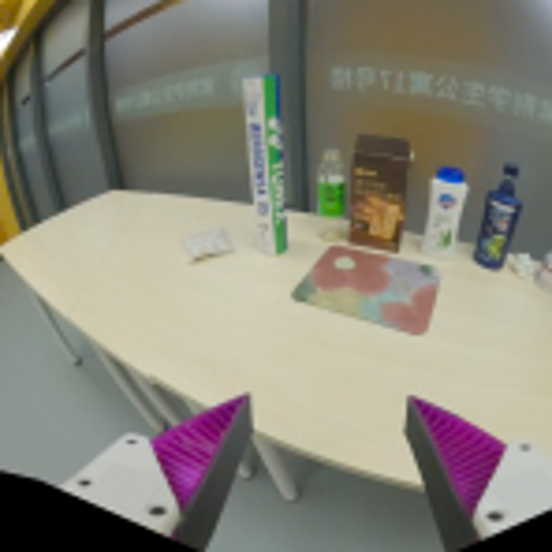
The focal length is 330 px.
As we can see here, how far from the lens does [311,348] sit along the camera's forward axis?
19.84 inches

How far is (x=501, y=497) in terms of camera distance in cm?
5.7

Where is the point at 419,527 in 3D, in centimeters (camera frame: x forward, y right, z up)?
(74.6, 42.7, -83.5)

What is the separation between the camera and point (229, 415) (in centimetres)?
13.5

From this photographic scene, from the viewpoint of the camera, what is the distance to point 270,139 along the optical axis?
0.58 metres

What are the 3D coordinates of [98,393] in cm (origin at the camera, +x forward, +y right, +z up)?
(134.2, -89.0, -55.6)

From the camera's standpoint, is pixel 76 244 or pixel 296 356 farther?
pixel 76 244

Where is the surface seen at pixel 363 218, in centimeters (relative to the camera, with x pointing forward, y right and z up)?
(68.1, 18.7, 12.6)

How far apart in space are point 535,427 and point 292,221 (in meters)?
0.73

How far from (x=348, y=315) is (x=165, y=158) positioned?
980 mm

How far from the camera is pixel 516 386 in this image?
0.38 m

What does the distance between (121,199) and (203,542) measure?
1.33m

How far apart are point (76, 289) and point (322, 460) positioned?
0.69 metres

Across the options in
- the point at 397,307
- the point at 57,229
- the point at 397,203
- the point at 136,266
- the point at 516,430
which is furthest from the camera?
the point at 57,229

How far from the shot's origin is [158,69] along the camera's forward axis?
0.94m

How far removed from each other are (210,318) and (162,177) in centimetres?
87.8

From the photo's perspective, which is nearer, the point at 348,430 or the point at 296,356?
the point at 348,430

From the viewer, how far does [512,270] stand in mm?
596

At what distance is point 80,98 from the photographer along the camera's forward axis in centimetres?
122.9

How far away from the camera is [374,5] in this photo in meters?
0.56

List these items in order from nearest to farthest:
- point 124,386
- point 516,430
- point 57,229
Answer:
point 516,430, point 124,386, point 57,229

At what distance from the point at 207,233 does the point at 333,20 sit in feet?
2.11

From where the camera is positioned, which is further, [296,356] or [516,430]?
[296,356]
